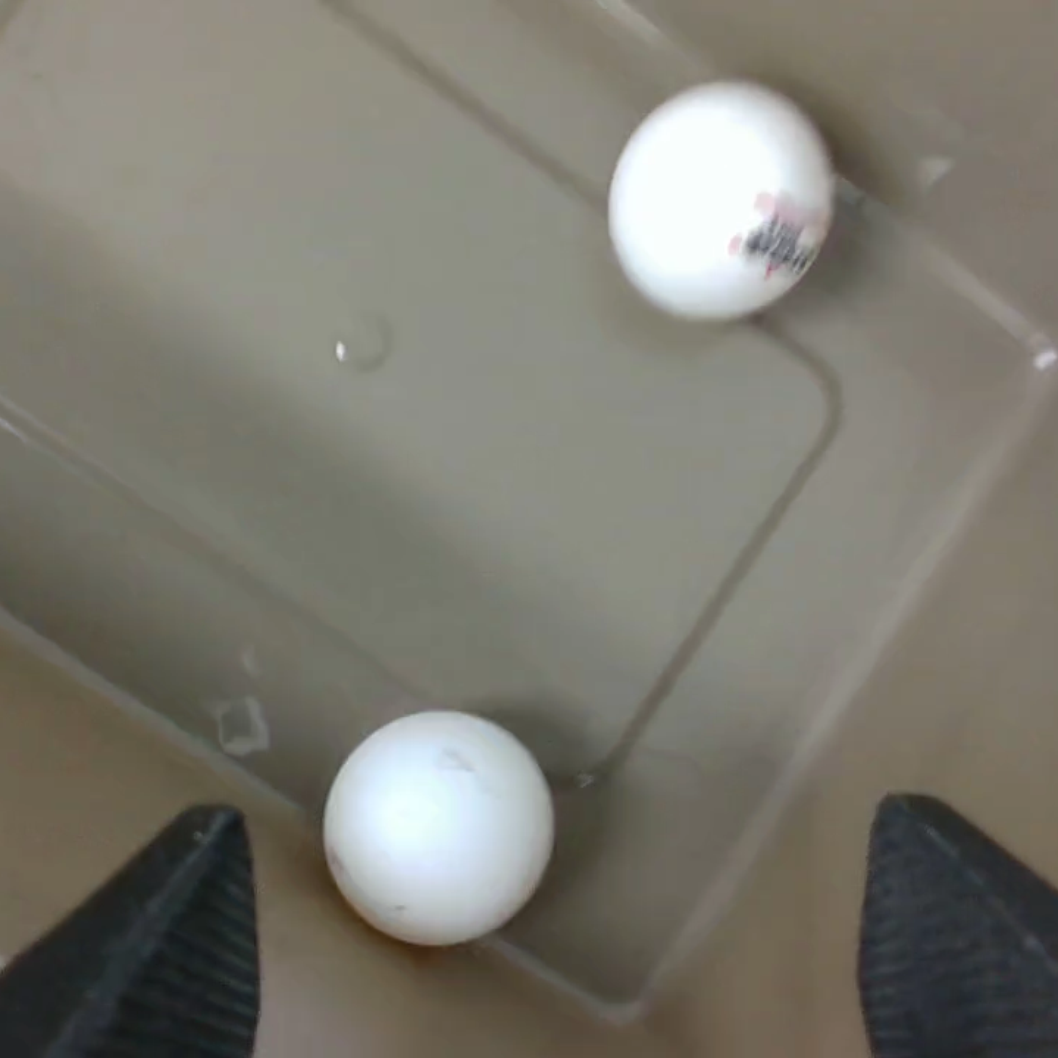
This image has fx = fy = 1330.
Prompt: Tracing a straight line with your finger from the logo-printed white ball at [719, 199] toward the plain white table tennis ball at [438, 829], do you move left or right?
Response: Left

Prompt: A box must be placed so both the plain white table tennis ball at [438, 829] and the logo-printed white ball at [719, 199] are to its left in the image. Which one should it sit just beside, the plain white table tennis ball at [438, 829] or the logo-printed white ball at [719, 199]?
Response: The logo-printed white ball

